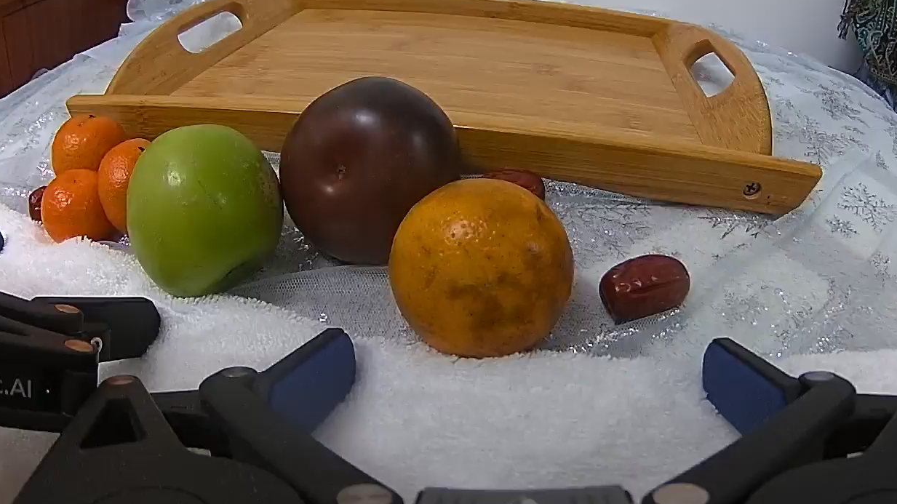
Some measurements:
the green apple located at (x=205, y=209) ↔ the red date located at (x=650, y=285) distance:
6 inches
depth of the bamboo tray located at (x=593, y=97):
12 inches
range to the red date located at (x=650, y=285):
7 inches
